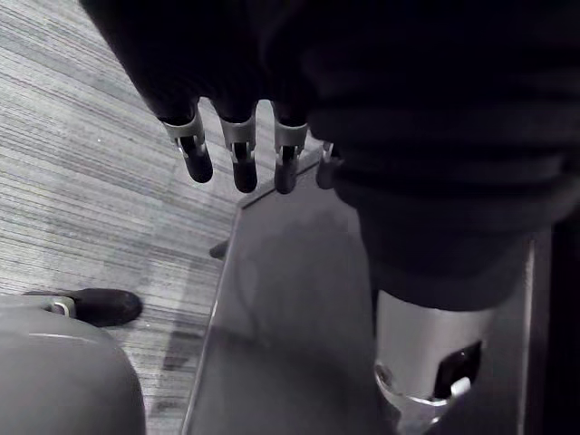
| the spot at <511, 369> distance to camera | 8.6 centimetres |
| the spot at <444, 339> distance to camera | 6.6 centimetres |
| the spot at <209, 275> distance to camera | 59.1 centimetres |
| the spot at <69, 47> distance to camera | 52.8 centimetres |
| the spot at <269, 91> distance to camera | 7.2 centimetres |
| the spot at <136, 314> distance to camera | 51.1 centimetres |
